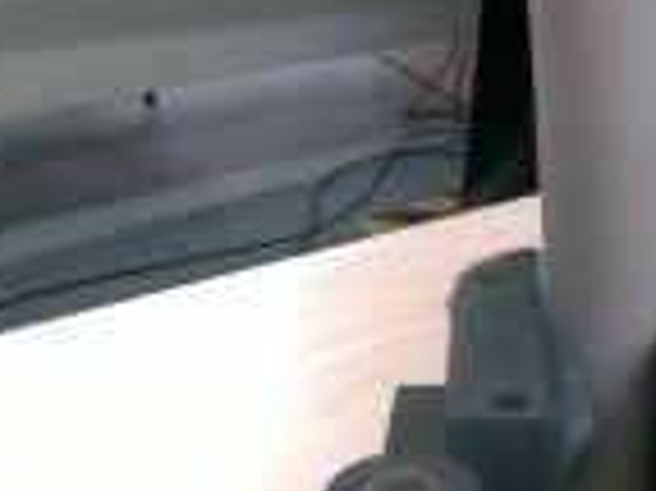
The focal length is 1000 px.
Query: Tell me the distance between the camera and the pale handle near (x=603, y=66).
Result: 77 mm.
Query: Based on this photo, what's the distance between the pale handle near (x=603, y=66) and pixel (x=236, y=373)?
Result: 383 mm.
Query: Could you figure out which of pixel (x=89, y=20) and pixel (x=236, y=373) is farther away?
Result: Pixel (x=89, y=20).
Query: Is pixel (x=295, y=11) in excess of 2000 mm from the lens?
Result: No.
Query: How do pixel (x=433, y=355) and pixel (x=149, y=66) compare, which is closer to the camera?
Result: Pixel (x=433, y=355).
